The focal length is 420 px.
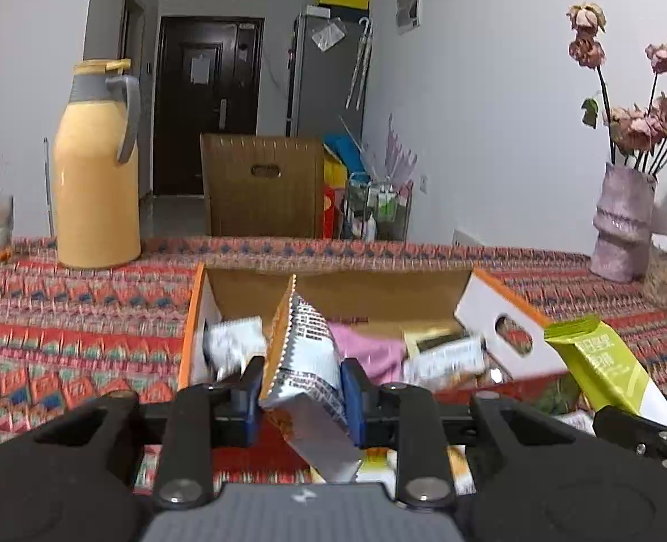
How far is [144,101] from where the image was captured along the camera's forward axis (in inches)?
153.98

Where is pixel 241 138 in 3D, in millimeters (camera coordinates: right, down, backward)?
(-277, -401, -1221)

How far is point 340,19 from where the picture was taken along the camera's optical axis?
2.827 meters

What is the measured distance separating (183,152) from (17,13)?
277.5cm

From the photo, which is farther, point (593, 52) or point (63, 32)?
point (63, 32)

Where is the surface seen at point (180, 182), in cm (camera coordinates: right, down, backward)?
(-178.3, -103.2, -466.4)

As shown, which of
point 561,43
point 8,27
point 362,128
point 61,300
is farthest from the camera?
point 362,128

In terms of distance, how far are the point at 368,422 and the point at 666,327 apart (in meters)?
0.723

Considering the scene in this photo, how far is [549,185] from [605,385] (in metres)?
1.176

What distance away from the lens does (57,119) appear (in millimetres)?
2204

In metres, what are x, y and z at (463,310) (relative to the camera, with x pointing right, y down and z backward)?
(0.163, 0.050, -0.513)

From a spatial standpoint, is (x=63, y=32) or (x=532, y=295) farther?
(x=63, y=32)

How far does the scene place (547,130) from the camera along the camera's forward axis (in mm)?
1164

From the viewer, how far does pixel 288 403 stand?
4.63 inches

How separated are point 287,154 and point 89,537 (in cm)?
131.3

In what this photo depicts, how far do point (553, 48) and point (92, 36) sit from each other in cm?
269.7

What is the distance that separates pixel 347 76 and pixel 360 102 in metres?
0.225

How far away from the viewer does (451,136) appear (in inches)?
70.75

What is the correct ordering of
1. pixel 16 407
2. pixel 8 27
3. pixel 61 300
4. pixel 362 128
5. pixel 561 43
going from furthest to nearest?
pixel 362 128 > pixel 8 27 > pixel 561 43 > pixel 61 300 > pixel 16 407

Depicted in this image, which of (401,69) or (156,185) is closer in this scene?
(401,69)

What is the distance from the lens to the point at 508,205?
1402 millimetres

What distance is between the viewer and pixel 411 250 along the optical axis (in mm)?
790

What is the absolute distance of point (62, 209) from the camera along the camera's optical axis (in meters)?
0.531
